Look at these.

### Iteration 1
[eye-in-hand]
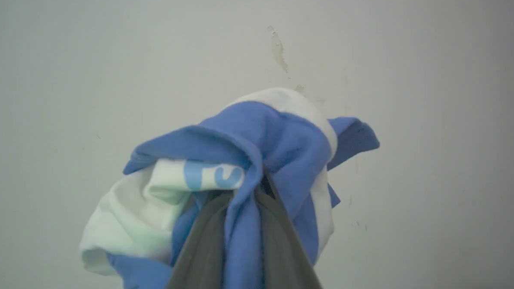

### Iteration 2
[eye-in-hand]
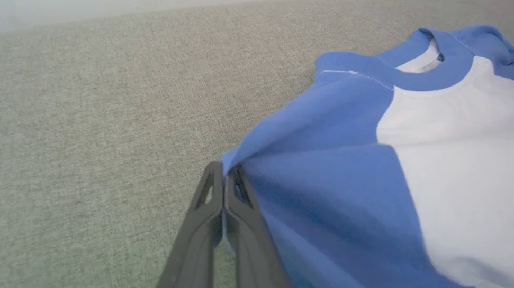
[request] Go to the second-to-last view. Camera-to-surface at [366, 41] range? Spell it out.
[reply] three hundred ninety-eight millimetres
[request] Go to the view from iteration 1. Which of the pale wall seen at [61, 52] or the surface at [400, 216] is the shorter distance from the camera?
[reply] the pale wall seen at [61, 52]
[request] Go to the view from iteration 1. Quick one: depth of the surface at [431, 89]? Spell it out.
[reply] four hundred twenty-one millimetres
